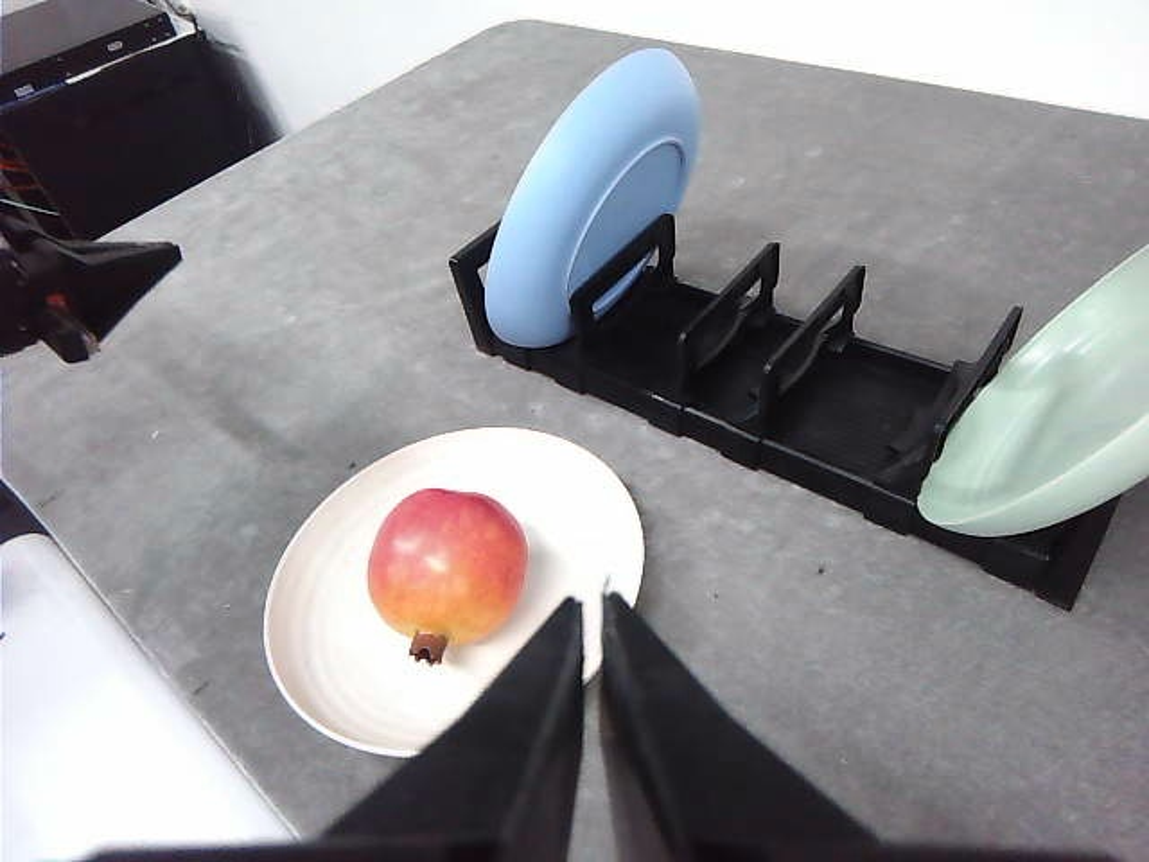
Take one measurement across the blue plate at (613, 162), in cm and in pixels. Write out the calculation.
True size ≈ 18.4 cm
Opposite edges: (488, 316), (689, 77)
Size in pixels = √((689 - 488)² + (316 - 77)²) = 312 px
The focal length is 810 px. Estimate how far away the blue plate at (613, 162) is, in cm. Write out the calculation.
Distance from the camera = focal length × true size / size in pixels = 810 × 18.4 / 312 = 47.8 cm
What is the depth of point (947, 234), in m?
0.602
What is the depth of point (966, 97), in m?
0.733
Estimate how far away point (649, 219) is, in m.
0.527
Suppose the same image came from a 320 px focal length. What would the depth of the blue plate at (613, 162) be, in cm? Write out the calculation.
Distance from the camera = focal length × true size / size in pixels = 320 × 18.4 / 312 = 18.9 cm
